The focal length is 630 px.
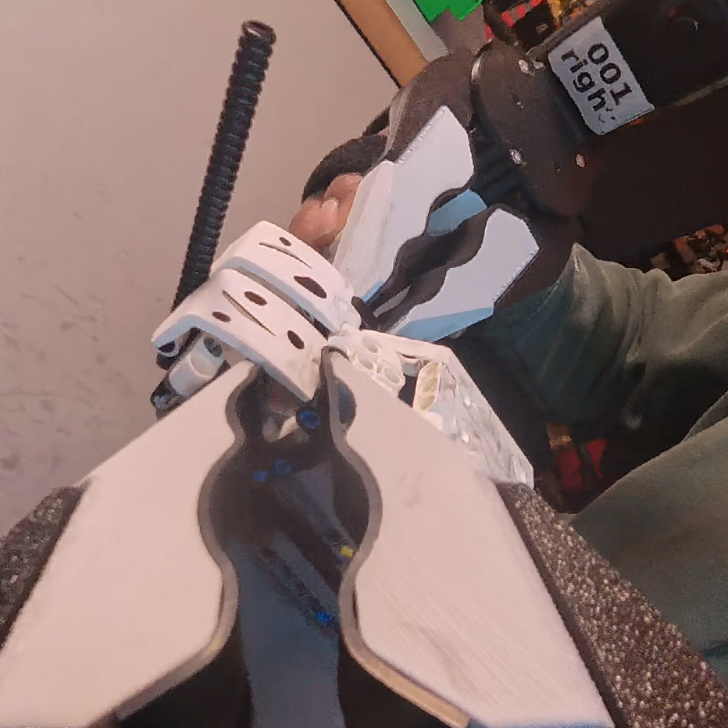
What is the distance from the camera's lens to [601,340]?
425mm

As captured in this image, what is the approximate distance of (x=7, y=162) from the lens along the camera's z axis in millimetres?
204

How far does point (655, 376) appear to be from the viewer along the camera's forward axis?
426mm

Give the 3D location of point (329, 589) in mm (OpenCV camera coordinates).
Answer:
(-15, 86, 227)

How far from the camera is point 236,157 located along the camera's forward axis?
146mm

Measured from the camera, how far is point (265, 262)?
16.8 centimetres

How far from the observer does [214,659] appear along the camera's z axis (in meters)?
0.07

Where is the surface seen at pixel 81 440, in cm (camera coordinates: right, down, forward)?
(-8.4, 2.3, 17.5)

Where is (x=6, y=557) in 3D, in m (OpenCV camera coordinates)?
(-0.048, 0.026, 0.077)

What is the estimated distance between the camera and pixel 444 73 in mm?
245

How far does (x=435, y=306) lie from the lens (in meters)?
0.21

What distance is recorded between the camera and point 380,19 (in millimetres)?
616
